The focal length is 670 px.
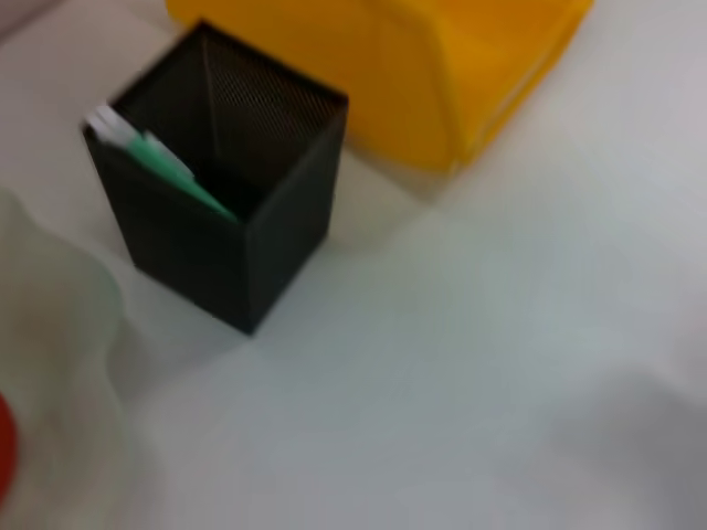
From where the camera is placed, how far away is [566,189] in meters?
0.388

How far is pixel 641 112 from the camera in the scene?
0.422 meters

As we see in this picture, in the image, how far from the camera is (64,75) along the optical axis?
39.5cm

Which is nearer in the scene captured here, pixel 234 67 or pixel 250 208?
pixel 234 67

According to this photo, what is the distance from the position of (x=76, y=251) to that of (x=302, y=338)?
111mm

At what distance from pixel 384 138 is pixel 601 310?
0.147 metres

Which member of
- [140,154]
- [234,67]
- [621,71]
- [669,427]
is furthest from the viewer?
[621,71]

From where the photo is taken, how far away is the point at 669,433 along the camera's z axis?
325 mm

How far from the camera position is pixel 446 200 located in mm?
378

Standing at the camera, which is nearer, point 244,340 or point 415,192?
point 244,340

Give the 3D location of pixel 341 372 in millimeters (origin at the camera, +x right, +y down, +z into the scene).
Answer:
(-2, 50, 324)

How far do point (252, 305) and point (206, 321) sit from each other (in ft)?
0.143

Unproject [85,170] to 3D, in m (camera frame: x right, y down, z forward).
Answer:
(-0.140, -0.053, 0.366)

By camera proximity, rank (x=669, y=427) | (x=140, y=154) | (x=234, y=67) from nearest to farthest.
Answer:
(x=140, y=154)
(x=234, y=67)
(x=669, y=427)

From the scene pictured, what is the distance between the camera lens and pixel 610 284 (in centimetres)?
36.1

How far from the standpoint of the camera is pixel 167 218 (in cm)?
26.2

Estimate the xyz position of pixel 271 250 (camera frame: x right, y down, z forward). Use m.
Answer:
(-0.031, -0.008, 0.276)

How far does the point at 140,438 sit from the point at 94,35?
0.828ft

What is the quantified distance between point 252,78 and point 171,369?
0.139 meters

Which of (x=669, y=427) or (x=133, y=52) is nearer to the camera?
(x=669, y=427)

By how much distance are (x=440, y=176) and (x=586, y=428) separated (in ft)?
0.512

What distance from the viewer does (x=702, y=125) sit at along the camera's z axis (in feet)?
1.381

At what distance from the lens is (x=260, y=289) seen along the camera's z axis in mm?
295
